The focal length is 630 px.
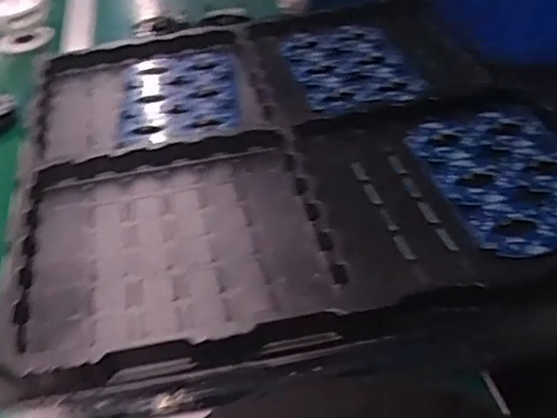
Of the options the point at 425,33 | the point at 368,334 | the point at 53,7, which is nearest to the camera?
the point at 368,334

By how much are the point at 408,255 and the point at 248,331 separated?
0.551ft

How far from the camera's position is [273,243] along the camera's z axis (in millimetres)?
570

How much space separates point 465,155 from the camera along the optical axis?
65.2 centimetres

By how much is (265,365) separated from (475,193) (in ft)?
0.866

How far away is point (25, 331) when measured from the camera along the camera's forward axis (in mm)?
490

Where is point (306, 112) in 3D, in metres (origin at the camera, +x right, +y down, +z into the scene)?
(0.030, -0.107, 0.706)

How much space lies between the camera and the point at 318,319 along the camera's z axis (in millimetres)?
476

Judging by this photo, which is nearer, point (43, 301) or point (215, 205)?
point (43, 301)

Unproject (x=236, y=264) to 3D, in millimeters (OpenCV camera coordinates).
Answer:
(-36, 48, 549)

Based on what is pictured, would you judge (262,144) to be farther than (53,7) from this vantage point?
No

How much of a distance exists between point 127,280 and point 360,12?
55.6 cm

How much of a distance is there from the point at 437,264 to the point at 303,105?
270mm

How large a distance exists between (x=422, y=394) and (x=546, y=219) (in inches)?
7.82

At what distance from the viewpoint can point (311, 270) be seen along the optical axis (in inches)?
21.22

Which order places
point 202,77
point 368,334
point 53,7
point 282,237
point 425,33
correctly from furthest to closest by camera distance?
1. point 53,7
2. point 425,33
3. point 202,77
4. point 282,237
5. point 368,334

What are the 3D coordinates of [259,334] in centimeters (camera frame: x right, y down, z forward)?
(-1.4, 9.2, 46.8)

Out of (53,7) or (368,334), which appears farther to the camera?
(53,7)

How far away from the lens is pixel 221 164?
66.5cm

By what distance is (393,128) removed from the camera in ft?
2.269

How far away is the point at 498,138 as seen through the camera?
26.27 inches

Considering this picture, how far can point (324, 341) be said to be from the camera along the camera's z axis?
0.482 metres

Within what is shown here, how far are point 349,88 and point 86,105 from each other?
0.321m
